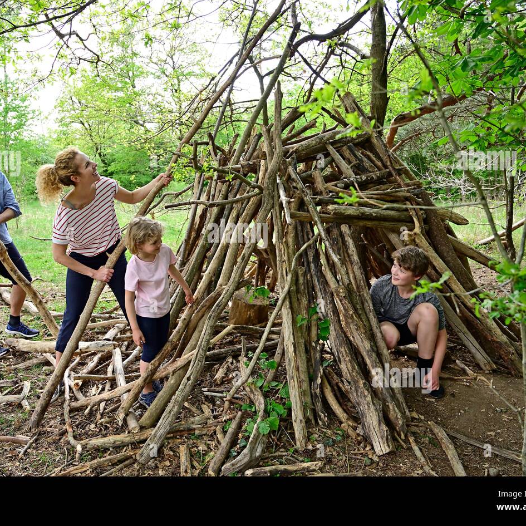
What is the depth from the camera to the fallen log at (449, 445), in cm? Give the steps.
Edges: (434, 422), (463, 476)
Real span across the view ≈ 33.9 cm
Span in the image = √((463 - 434)² + (476 - 422)²) = 61 px
Focal length ≈ 430 px
Distance from the camera = focal length × real span / span in the image = 430 × 33.9 / 61 = 239.0 cm
